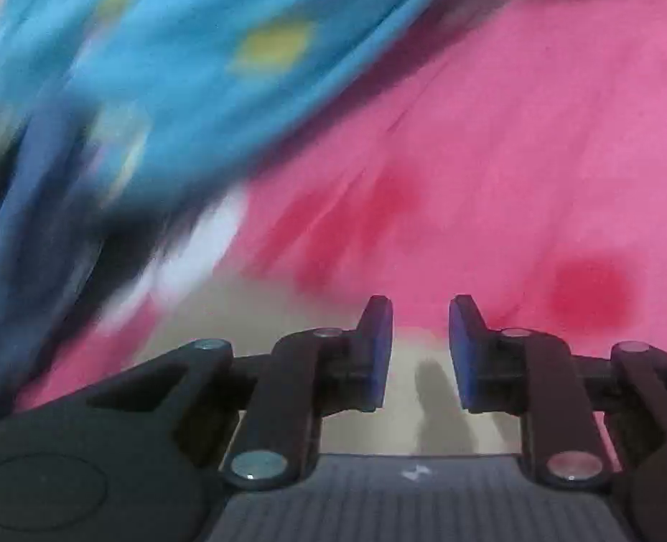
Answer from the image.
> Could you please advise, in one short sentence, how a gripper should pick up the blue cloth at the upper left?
Pinch a loose fold or edge of the cloth gently and lift it slowly so it doesn't snag or drag the other fabric.
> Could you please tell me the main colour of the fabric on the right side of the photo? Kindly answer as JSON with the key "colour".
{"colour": "pink"}
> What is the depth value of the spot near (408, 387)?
23.9 cm
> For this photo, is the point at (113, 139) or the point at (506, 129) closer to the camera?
the point at (506, 129)
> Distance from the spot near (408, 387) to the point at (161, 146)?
28.1 cm
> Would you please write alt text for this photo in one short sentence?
A dark two-fingered gripper reaches towards brightly coloured fabrics, slightly blurred, on a pale surface.
